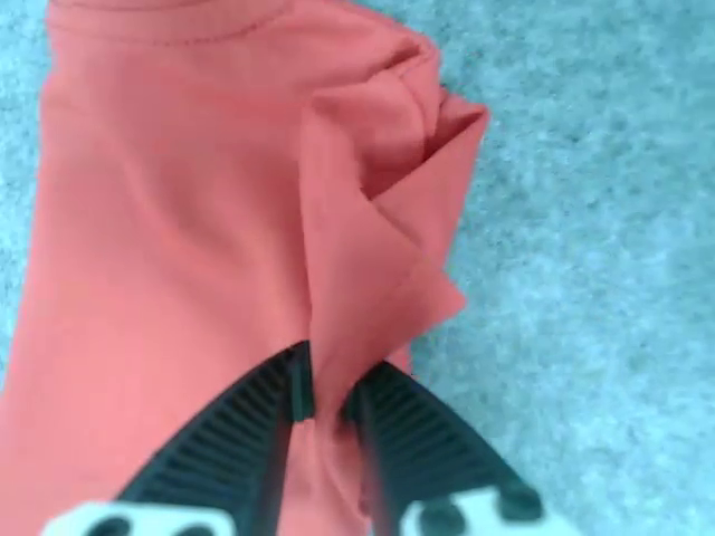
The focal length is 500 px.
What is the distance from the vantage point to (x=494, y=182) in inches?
6.10

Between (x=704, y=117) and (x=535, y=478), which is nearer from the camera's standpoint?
(x=704, y=117)

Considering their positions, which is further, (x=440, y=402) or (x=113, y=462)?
(x=113, y=462)

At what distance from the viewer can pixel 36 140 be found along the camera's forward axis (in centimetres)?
17.8

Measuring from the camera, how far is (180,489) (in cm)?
8.2

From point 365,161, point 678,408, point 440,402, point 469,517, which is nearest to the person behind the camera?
point 469,517

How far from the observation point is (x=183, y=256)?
0.525 ft

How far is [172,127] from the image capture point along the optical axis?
15.4 centimetres

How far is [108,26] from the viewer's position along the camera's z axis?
15.1 centimetres

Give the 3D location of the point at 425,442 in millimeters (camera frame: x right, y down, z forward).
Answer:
(13, 32, 94)

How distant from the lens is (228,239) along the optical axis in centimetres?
15.7

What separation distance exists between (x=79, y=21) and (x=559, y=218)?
0.514ft

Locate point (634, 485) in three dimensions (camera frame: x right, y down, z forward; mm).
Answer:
(91, 71, 166)

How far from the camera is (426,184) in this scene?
13.4 cm

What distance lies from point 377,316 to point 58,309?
114 mm

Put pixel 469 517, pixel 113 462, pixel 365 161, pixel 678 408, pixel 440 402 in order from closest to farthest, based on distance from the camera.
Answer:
pixel 469 517 < pixel 440 402 < pixel 365 161 < pixel 678 408 < pixel 113 462

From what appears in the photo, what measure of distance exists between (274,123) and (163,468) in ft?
0.327

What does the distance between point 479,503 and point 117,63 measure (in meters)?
0.152

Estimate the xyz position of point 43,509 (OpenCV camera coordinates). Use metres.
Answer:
(-0.118, 0.090, 0.189)

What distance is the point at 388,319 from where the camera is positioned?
0.135m

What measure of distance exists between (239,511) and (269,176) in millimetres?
98
